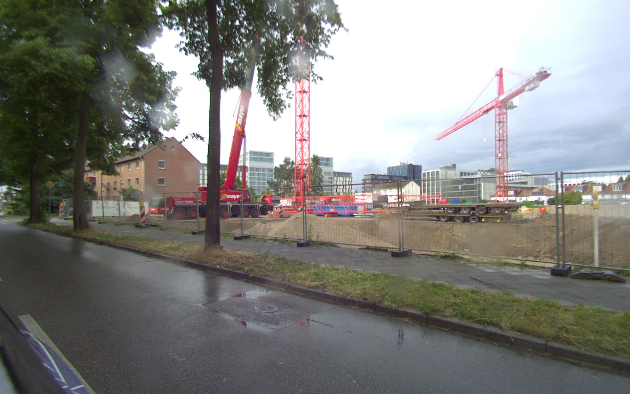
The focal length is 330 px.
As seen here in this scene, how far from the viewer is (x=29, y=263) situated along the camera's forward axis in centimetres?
832

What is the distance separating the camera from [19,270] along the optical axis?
740 cm

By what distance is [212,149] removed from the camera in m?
8.78

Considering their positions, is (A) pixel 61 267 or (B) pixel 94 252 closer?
(A) pixel 61 267

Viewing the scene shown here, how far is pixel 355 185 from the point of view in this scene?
9733 millimetres

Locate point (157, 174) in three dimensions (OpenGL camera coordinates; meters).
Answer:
(-25.08, 3.34, -53.67)

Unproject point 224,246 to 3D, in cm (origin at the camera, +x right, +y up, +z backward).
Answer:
(-263, -150, -1002)

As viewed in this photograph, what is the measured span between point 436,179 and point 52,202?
57464 millimetres

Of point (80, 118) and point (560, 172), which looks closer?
point (560, 172)

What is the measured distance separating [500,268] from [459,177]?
17.8m

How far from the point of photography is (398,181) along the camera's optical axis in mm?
8738

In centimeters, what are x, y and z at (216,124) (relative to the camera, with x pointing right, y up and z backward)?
(-254, 187, -890)

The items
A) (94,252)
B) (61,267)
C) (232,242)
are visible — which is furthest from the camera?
(232,242)

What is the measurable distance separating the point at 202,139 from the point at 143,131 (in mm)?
12529

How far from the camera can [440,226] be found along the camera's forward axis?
31634 mm

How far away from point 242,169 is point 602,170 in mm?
41299

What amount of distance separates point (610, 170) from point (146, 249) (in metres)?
11.8

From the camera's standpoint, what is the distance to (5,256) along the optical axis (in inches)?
377

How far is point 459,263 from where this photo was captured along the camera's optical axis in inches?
939

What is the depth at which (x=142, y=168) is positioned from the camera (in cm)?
5269

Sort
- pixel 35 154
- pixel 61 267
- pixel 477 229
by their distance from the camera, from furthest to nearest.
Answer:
pixel 477 229 > pixel 35 154 > pixel 61 267

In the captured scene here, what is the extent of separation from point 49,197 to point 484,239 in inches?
2306

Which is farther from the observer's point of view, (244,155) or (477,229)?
(244,155)
